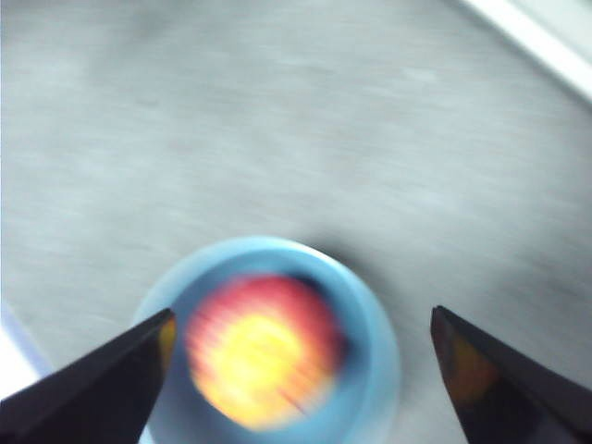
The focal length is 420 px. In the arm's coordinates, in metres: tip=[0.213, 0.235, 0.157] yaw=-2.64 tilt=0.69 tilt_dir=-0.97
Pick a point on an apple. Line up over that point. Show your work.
Apple: at (264, 338)
Where the gripper would land: (316, 334)
Error right in the image: about -0.024 m
Error up in the image: about -0.002 m
Image right, in the arm's axes = (cos(yaw), sin(yaw)) = (cos(-2.64), sin(-2.64)) = (-0.877, -0.481)
Image up, in the arm's axes = (-sin(yaw), cos(yaw)) = (0.481, -0.877)
Move = error right * image right + error up * image up = -0.024 * (-0.877, -0.481) + (-0.002) * (0.481, -0.877) = (0.020, 0.013) m
Goal = tip + move = (0.213, 0.235) + (0.020, 0.013) = (0.233, 0.248) m
Length of the move = sqrt(0.020^2 + 0.013^2) = 0.024 m
Lined up already (within 0.02 m)? 0.024 >= 0.02, so no
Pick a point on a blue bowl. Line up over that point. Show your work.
Blue bowl: at (356, 413)
Where the gripper would land: (316, 334)
Error right in the image: about 0.020 m
Error up in the image: about -0.037 m
Image right, in the arm's axes = (cos(yaw), sin(yaw)) = (cos(-2.64), sin(-2.64)) = (-0.877, -0.481)
Image up, in the arm's axes = (-sin(yaw), cos(yaw)) = (0.481, -0.877)
Move = error right * image right + error up * image up = 0.020 * (-0.877, -0.481) + (-0.037) * (0.481, -0.877) = (-0.035, 0.023) m
Goal = tip + move = (0.213, 0.235) + (-0.035, 0.023) = (0.178, 0.258) m
Length of the move = sqrt((-0.035)^2 + 0.023^2) = 0.042 m
Lined up already (within 0.02 m)? 0.042 >= 0.02, so no
